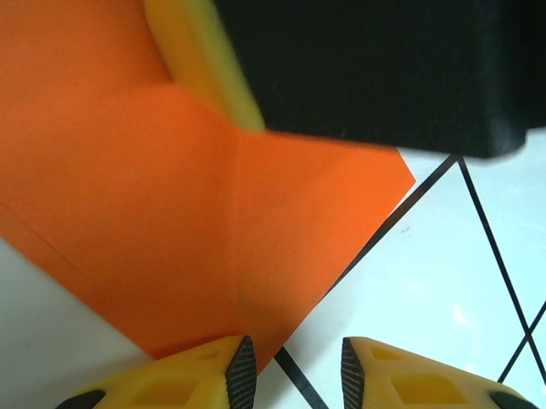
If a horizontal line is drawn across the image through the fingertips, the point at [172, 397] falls below it.
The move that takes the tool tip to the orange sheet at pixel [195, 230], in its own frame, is 2.4 cm to the left, 3.2 cm up and 0.8 cm forward.
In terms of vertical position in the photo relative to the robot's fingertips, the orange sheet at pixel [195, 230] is further up.
